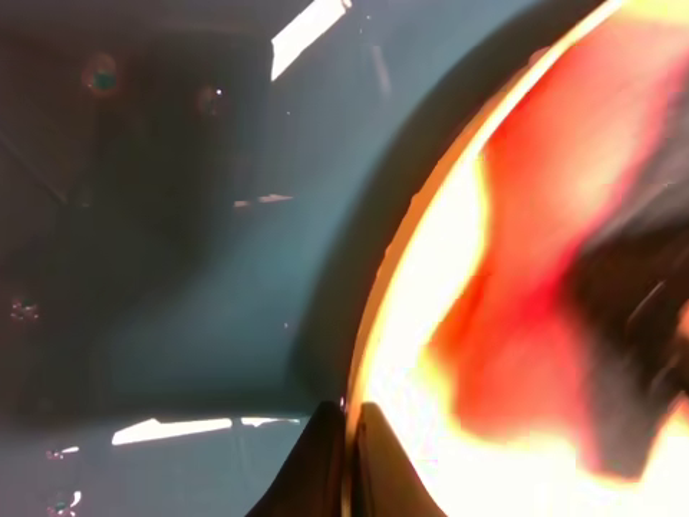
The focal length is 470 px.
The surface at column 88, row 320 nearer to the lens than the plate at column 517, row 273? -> yes
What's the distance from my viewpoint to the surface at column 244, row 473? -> It's 10.3 cm away.
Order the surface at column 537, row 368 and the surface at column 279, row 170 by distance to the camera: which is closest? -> the surface at column 279, row 170
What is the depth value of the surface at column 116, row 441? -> I'd estimate 9.2 cm.
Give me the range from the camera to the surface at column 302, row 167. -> Close to 8.7 cm.
